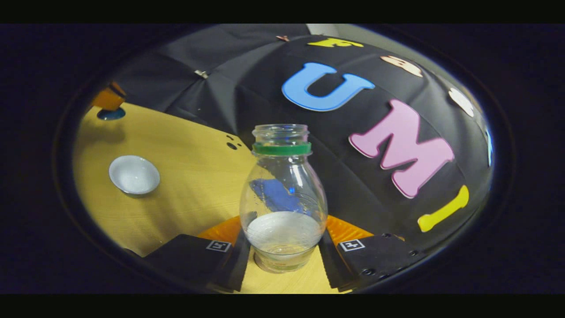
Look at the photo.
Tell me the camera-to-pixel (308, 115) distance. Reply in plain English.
From where the picture was taken, pixel (308, 115) is about 52.8 cm away.
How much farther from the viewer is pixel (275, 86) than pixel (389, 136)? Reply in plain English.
Subtracting the depth of pixel (389, 136) from that of pixel (275, 86) gives 10.7 cm.
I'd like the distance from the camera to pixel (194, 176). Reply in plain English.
In this image, the depth of pixel (194, 176) is roughly 26.1 cm.
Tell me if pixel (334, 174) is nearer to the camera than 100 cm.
Yes
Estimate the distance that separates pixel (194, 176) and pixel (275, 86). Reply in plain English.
Between pixel (194, 176) and pixel (275, 86), the distance is 49.3 cm.
